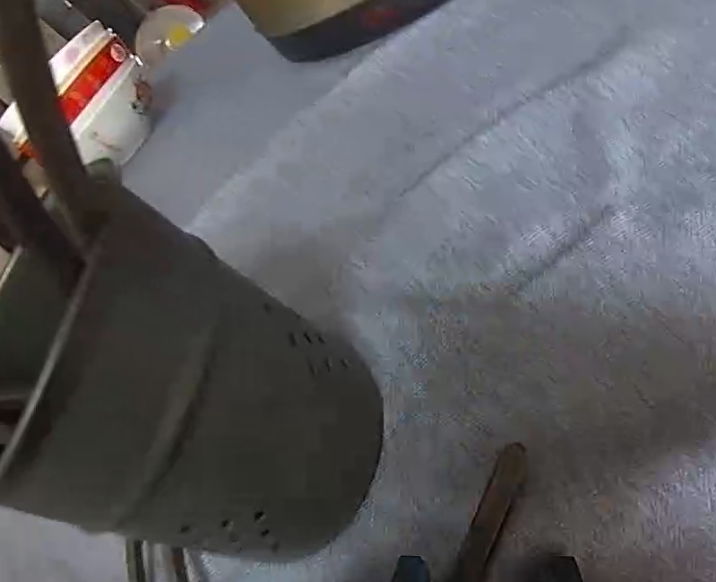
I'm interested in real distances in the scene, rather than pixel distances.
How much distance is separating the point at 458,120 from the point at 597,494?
0.506 ft

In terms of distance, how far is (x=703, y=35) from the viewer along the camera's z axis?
17.2cm

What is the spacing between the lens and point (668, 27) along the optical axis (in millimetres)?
184

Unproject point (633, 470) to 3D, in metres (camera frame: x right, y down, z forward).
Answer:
(0.064, 0.040, 0.112)

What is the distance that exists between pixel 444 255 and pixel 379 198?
0.05m

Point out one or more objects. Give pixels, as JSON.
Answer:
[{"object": "cup", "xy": [184, 405]}]

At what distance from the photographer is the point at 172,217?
12.45 inches

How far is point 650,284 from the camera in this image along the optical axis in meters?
0.13

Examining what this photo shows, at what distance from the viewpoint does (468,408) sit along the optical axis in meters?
0.14

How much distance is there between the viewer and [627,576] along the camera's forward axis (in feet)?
0.33

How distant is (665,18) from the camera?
187 millimetres

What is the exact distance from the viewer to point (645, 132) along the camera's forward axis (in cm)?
16.1

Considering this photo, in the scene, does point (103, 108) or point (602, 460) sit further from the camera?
point (103, 108)

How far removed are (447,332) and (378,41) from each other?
7.53 inches

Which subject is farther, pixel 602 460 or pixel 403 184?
pixel 403 184

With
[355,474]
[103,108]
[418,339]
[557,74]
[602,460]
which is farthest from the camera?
[103,108]

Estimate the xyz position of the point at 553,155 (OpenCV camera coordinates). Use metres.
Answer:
(0.063, -0.048, 0.177)

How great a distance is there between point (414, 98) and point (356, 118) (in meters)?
0.03
